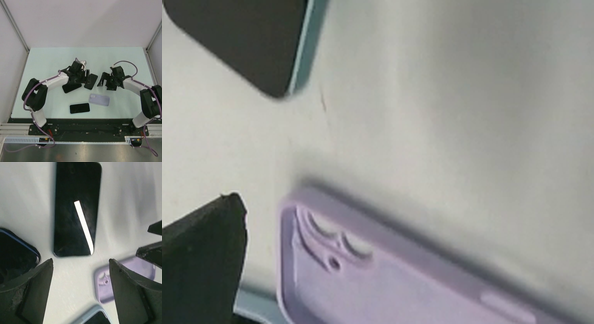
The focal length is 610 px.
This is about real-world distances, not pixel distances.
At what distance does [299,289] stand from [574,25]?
176mm

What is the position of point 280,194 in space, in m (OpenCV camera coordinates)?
(-0.042, 0.013, 0.261)

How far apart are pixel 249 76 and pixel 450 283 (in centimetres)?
10.5

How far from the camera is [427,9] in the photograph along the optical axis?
0.179 meters

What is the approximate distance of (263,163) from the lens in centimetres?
25.9

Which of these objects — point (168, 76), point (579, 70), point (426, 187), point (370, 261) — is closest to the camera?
point (579, 70)

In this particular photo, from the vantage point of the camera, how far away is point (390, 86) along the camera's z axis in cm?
20.0

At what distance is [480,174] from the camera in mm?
193

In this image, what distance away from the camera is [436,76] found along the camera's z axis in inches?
7.35

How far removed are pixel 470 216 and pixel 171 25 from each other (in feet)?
0.488

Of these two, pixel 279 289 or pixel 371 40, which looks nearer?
pixel 371 40

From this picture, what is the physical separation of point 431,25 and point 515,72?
0.097 feet

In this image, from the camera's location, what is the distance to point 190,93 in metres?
0.268

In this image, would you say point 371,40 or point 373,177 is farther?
point 373,177

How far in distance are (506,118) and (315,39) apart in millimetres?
73

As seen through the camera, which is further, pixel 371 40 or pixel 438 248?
pixel 438 248

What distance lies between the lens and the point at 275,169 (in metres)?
0.255

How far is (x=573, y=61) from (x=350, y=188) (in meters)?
0.104

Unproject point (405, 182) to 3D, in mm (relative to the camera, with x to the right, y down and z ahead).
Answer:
(9, 6, 214)

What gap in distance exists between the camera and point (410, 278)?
233mm

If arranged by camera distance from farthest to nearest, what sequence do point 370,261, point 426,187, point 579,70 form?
point 370,261 → point 426,187 → point 579,70

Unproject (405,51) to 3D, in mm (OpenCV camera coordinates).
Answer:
(8, -36, 190)

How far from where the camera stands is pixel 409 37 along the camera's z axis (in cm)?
18.7
